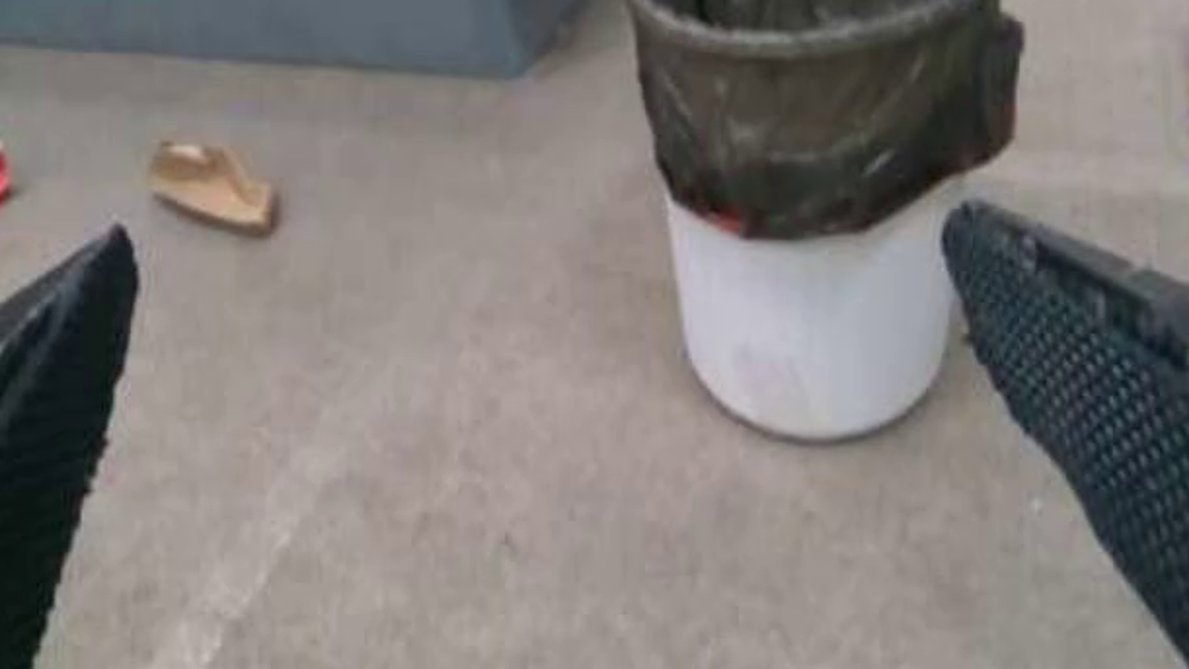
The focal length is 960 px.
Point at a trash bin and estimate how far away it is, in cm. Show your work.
Location: (761, 73)
Edge pixels: (655, 147), (1002, 147)
Span in the image = 1002 - 655 = 347 px
Physical span ≈ 22.3 cm
Distance = focal length × physical span / span in the image = 960 × 22.3 / 347 = 61.7 cm
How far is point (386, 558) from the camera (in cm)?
70.9
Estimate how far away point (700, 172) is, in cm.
65.1
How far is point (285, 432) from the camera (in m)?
0.823
